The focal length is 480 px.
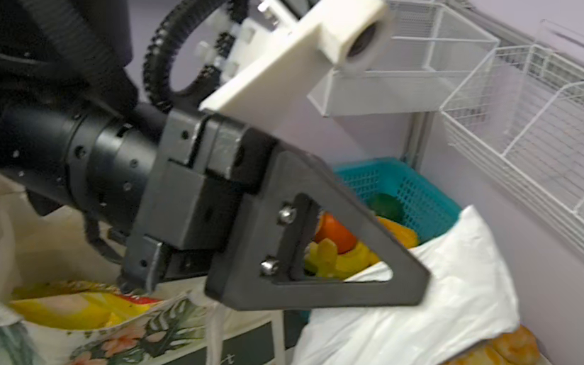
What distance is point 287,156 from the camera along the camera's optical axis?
195 millimetres

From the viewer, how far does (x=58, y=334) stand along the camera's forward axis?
0.38 m

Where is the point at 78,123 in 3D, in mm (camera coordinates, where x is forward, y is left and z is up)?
(223, 85, 22)

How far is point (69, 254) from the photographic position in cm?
56.8

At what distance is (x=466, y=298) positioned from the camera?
18.2cm

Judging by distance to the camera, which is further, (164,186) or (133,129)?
(133,129)

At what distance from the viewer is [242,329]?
48.8cm

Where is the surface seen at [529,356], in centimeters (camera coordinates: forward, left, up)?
(62.3, -34.3, -23.6)

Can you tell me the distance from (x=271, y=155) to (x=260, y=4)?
0.06m

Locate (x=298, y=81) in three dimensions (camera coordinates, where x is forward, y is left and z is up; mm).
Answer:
(216, -5, 41)

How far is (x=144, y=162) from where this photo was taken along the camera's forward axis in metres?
0.21

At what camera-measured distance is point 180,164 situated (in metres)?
0.18

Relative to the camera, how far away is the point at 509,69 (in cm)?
67.4

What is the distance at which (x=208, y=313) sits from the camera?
423mm

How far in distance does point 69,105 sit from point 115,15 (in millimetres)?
41

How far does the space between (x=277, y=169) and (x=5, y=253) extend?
39.3 centimetres

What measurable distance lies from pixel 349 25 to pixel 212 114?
6.4cm

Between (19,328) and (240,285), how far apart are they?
0.27 metres

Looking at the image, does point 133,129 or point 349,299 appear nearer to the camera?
point 349,299

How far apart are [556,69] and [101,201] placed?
59.1 cm
